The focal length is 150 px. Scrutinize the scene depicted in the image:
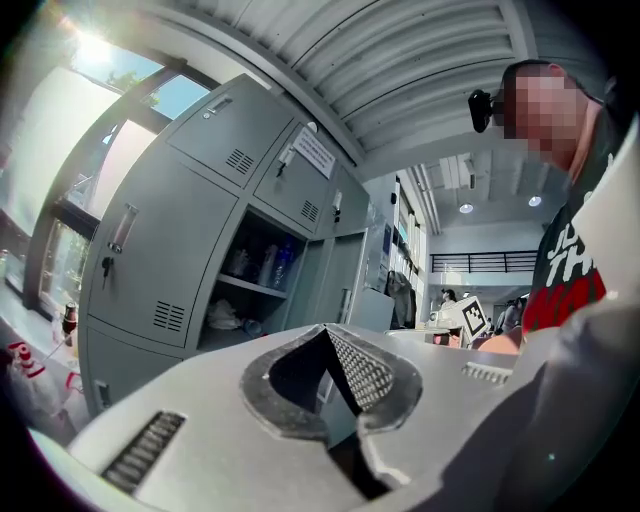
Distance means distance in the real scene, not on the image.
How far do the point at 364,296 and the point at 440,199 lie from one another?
6.258 metres

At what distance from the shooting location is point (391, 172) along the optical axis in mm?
1528

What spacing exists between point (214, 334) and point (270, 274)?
0.995ft

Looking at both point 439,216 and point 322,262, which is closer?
point 322,262

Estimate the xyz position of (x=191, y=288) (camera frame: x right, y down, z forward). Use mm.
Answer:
(-312, 83, 290)

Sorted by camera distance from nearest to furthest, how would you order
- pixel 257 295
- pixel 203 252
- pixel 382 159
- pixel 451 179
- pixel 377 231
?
pixel 203 252 → pixel 257 295 → pixel 377 231 → pixel 382 159 → pixel 451 179

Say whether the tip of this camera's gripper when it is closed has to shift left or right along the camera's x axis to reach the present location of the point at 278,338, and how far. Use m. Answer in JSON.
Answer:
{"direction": "left", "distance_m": 0.037}

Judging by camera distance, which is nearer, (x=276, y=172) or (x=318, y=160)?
(x=276, y=172)

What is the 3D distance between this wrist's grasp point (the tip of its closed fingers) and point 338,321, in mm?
249

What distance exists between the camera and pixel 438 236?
224.81 inches

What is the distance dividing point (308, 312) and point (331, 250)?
0.191 metres

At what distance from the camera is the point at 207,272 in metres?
0.319

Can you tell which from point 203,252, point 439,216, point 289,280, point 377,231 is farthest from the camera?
point 439,216

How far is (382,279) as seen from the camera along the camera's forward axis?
2.042 metres

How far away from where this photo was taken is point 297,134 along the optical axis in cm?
51.7

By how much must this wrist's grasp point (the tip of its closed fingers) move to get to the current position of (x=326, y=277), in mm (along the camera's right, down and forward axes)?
(4, 13, 307)

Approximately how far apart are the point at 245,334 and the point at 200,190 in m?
0.533

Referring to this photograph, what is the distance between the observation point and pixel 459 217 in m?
4.894

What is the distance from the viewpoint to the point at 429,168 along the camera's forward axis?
12.543ft

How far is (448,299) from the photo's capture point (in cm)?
233.8

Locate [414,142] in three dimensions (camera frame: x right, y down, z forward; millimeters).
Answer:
(916, -1109, 1160)

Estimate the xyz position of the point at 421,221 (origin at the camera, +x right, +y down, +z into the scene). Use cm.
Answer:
(396.5, -129.3, 534.1)

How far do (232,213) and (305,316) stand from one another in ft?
1.158

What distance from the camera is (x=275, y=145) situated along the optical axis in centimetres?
45.2

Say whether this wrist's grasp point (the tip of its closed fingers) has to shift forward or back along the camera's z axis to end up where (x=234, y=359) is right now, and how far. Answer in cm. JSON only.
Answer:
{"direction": "back", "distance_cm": 4.5}

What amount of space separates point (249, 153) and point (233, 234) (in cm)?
26.0

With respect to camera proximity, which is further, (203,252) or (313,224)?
(313,224)
